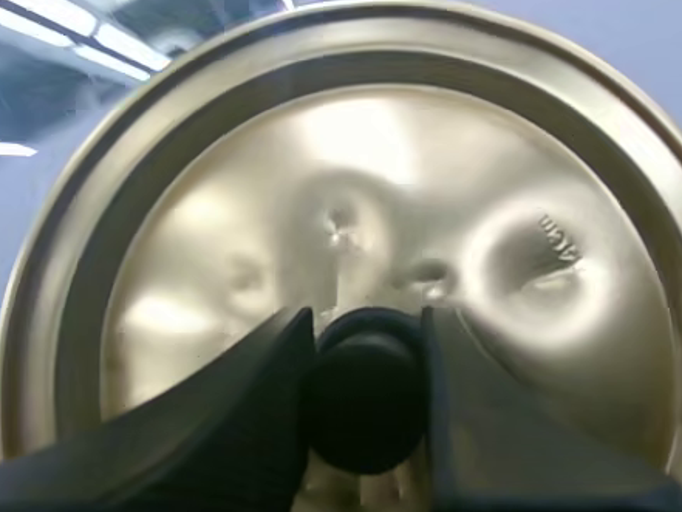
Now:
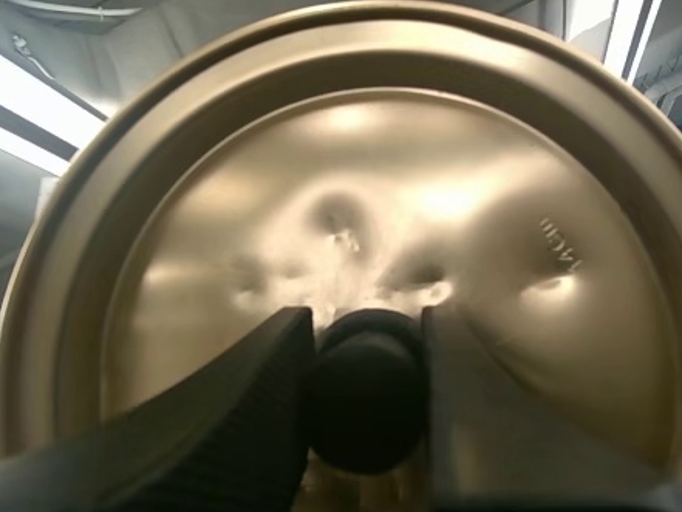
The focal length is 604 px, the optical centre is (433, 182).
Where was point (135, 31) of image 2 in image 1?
out of view
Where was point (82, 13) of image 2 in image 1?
out of view
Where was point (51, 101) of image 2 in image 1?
out of view
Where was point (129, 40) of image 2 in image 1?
out of view
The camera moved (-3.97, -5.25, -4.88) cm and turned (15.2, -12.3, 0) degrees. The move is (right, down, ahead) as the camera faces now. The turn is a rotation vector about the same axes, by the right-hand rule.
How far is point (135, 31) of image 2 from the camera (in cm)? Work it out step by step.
Same point in image 1: out of view, so can't triangulate
Depth ≈ 121.6 cm
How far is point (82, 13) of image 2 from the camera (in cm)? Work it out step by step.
Same point in image 1: out of view, so can't triangulate
Depth ≈ 120.7 cm
